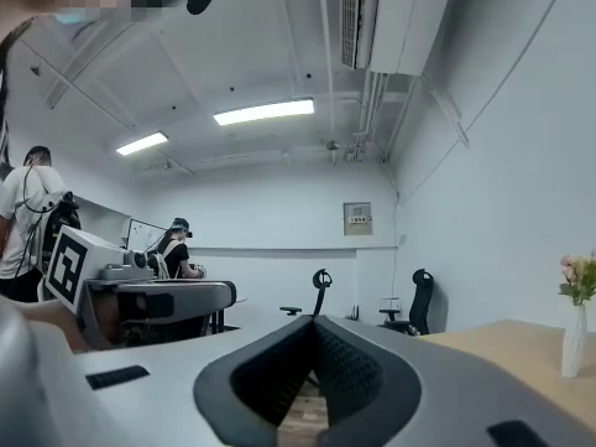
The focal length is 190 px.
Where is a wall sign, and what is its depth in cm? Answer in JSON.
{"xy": [357, 218], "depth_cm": 313.8}
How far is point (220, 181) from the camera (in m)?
3.519
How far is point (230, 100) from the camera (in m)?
2.318
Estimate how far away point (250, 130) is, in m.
2.853
